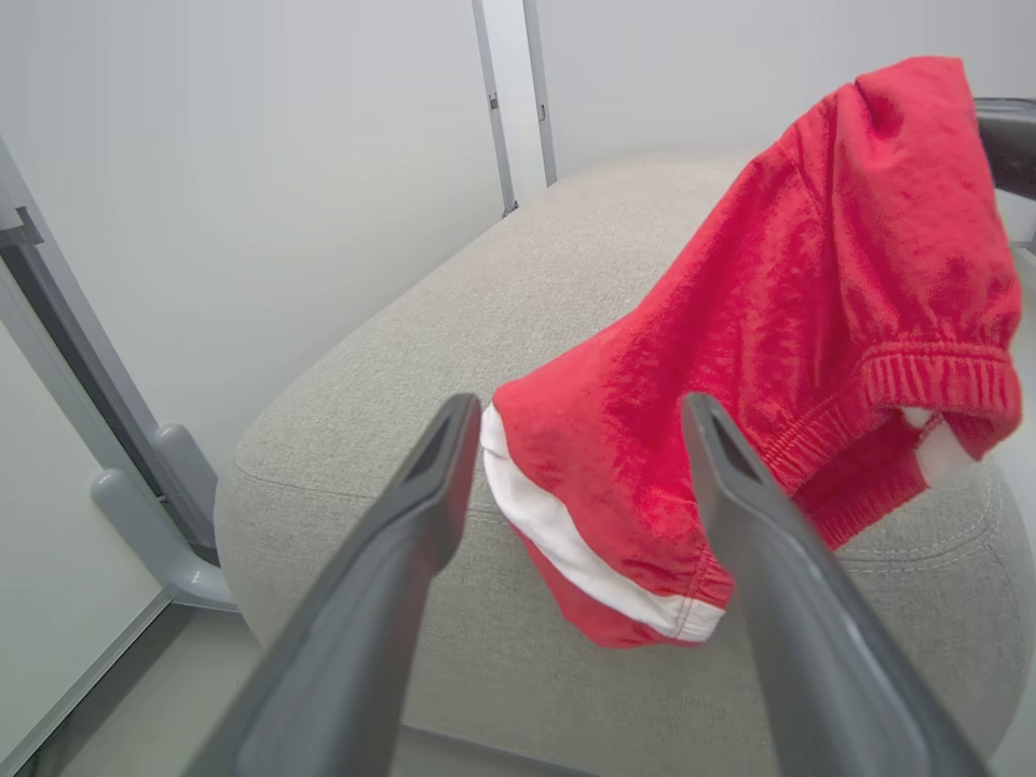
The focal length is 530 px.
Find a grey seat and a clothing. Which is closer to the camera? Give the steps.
Grey seat: at (646, 710), depth ≈ 30.3 cm
Clothing: at (829, 311), depth ≈ 17.4 cm
Depths: 17.4 < 30.3
Answer: clothing
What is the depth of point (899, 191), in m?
0.142
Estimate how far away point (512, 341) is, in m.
0.416
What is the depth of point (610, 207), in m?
0.710
